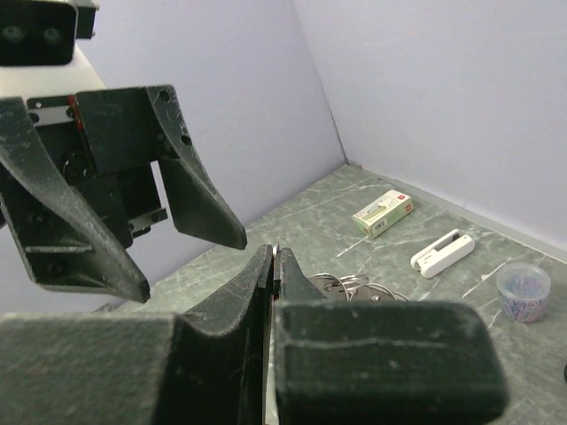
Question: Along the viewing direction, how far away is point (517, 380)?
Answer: Maybe 0.411 m.

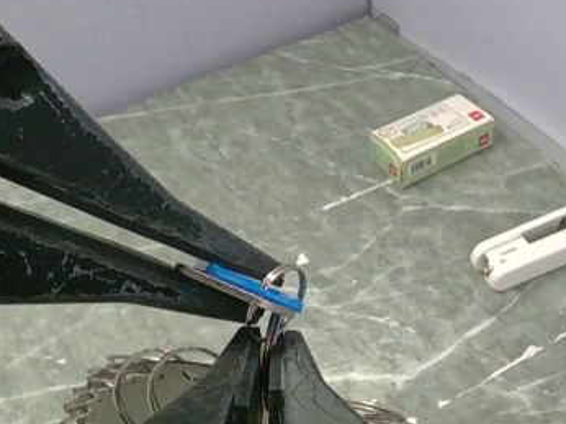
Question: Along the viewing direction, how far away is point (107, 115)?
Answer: Maybe 0.797 m.

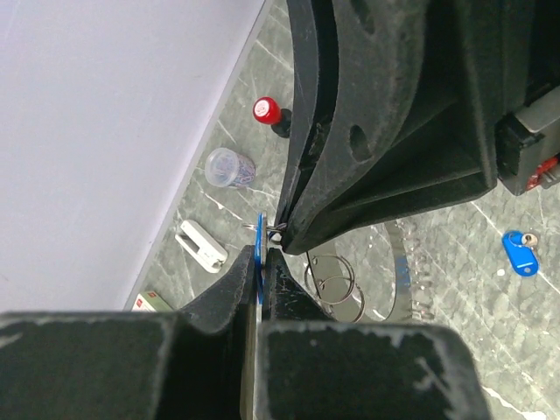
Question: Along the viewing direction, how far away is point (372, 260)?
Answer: Maybe 0.122 m.

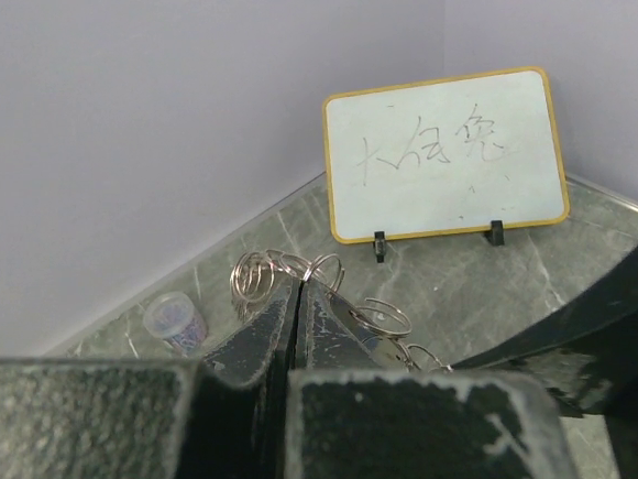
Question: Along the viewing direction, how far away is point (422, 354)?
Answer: Maybe 0.474 m.

